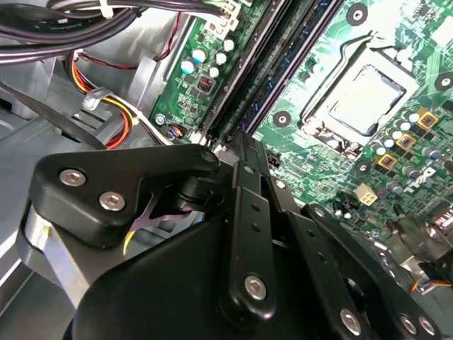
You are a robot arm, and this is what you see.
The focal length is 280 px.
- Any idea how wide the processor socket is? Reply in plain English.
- roughly 5.2 centimetres
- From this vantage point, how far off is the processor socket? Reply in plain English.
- Depth: 17.7 centimetres.
